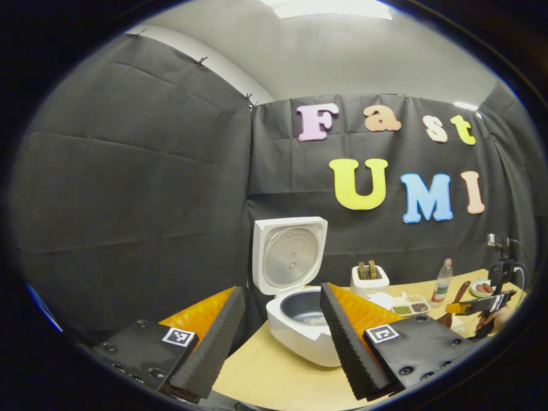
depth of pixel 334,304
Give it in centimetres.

10.7 centimetres from the camera.

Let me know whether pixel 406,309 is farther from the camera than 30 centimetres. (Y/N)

Y.

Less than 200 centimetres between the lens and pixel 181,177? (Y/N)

Y.

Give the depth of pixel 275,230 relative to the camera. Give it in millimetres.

It's roughly 477 millimetres from the lens.

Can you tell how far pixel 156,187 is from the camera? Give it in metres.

Approximately 0.666 metres.

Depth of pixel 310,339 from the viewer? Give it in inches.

11.7 inches or so.

